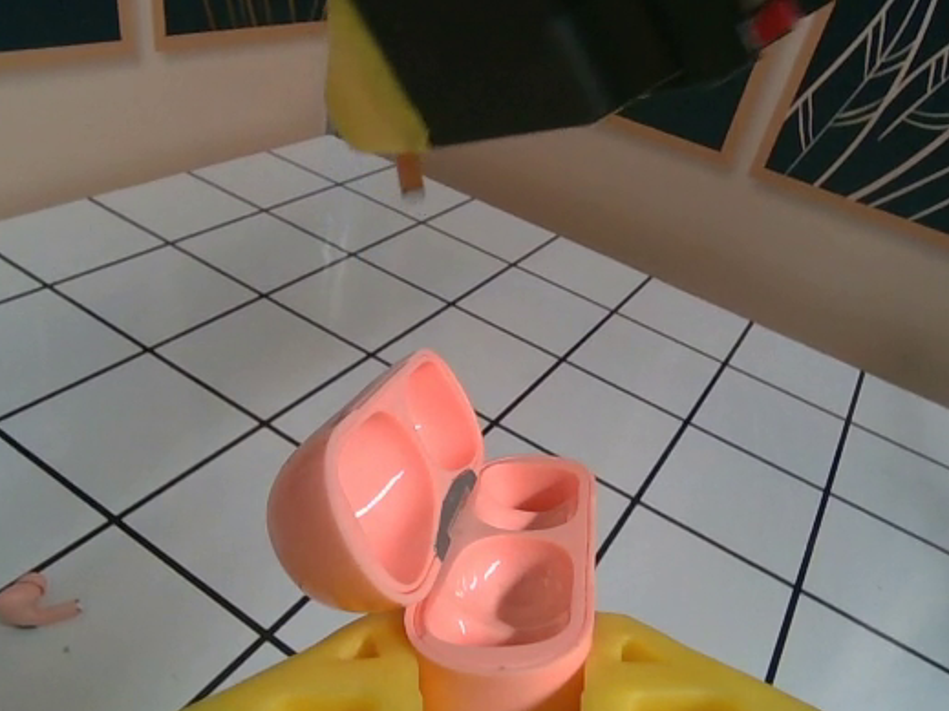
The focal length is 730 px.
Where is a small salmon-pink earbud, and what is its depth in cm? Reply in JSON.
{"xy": [15, 605], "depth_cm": 29.8}
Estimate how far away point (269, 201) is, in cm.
64.8
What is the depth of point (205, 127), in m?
0.683
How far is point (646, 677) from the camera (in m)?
0.073
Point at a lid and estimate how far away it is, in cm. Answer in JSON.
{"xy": [361, 538], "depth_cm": 7.5}
